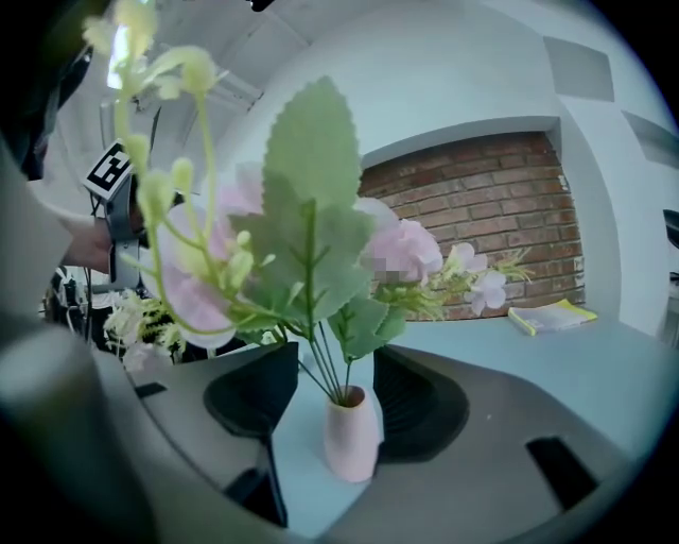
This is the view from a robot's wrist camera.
What's the camera depth reading for the spot at pixel <424, 183>? [millimeters]
=> Approx. 546 mm.
Looking at this photo, what's the depth of the spot at pixel <393, 149>? [millimeters]
=> Approx. 506 mm.
Which is more close to camera, the spot at pixel <256, 143> or the spot at pixel <365, 128>?
=> The spot at pixel <365, 128>.
